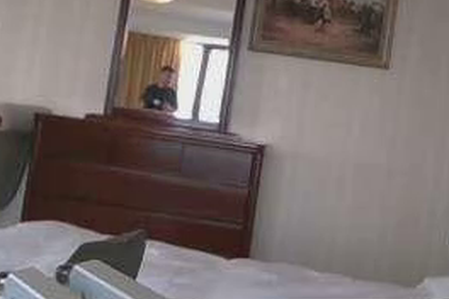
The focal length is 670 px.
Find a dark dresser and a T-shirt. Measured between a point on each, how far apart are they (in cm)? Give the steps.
Dark dresser: at (107, 174), depth ~ 326.1 cm
T-shirt: at (155, 97), depth ~ 371.0 cm
Offset across the image ~ 40.1 cm
Depth offset = 371.0 - 326.1 = 44.9 cm
Total distance = sqrt(offset across the image**2 + depth offset**2) = sqrt(40.1**2 + 44.9**2) = 60.2 cm
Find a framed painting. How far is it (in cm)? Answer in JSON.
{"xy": [325, 5], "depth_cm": 372.5}
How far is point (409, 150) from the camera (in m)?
3.674
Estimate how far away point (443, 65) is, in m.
3.696
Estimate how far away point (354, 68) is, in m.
3.709
